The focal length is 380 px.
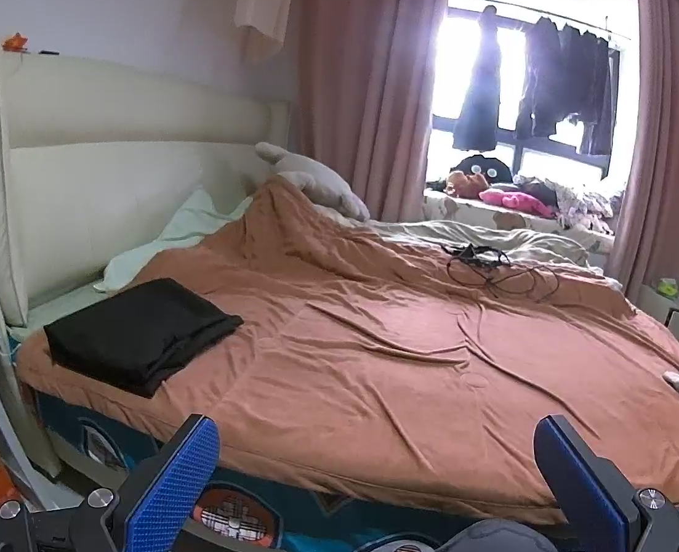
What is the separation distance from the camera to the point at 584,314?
106.8cm

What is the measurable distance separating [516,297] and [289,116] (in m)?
1.623

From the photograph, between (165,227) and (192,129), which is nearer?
(165,227)

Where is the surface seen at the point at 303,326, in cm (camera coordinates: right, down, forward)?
(-8.2, 11.3, 85.8)

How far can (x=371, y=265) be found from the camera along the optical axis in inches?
49.23

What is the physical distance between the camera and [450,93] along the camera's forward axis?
7.972ft

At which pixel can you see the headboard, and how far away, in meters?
(125, 186), 1.051 meters

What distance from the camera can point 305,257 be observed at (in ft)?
4.176

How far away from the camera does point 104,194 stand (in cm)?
96.6

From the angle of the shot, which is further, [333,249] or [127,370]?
[333,249]

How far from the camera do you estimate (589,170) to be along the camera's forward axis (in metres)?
2.476

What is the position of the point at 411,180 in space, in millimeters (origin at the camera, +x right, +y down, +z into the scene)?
(385, -527, 2008)

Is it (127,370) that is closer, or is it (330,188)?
(127,370)

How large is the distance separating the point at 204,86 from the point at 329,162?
2.903 ft

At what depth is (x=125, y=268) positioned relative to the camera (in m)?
0.994

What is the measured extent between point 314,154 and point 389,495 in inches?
75.85

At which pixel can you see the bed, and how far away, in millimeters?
[402, 371], 696 millimeters

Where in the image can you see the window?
(513, 63)

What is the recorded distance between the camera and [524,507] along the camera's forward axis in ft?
1.329

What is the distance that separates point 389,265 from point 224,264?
1.741 ft
